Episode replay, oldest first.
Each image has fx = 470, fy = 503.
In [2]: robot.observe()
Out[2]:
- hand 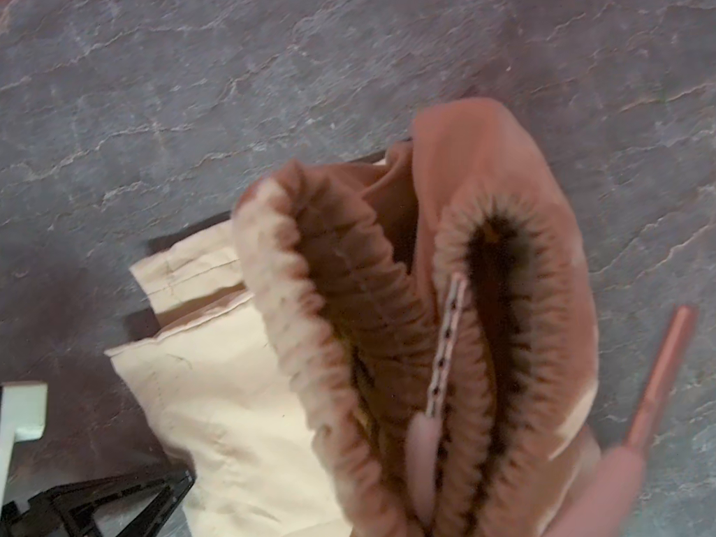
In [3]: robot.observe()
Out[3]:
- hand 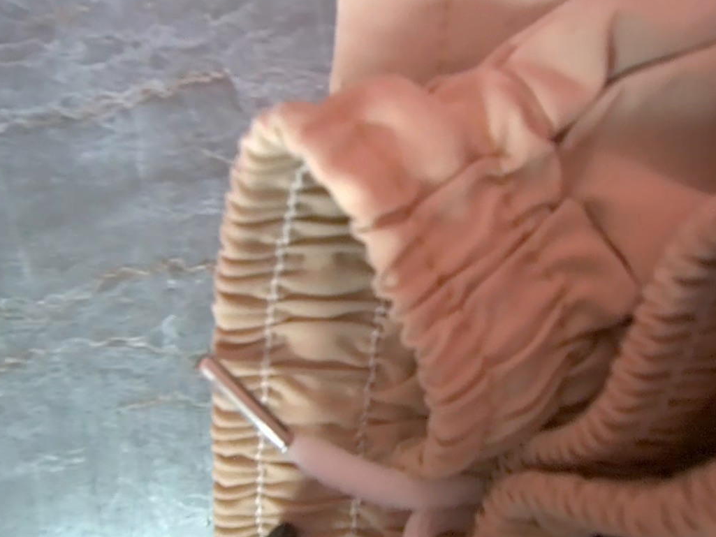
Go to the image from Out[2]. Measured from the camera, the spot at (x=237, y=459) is 36.4 cm away.
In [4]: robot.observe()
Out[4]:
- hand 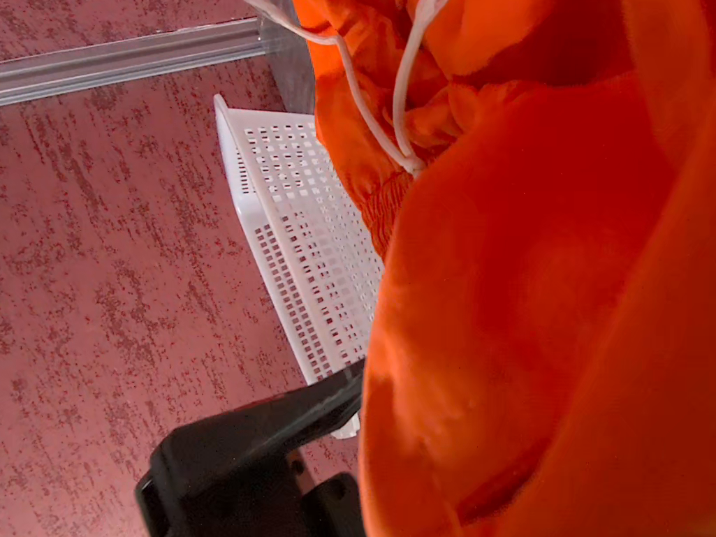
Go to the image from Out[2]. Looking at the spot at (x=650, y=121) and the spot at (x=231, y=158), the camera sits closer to the spot at (x=650, y=121).
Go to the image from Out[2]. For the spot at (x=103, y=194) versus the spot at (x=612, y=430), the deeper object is the spot at (x=103, y=194).
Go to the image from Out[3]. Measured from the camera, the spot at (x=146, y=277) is 10.4 cm away.
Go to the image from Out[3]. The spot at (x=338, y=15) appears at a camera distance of 9.7 cm.
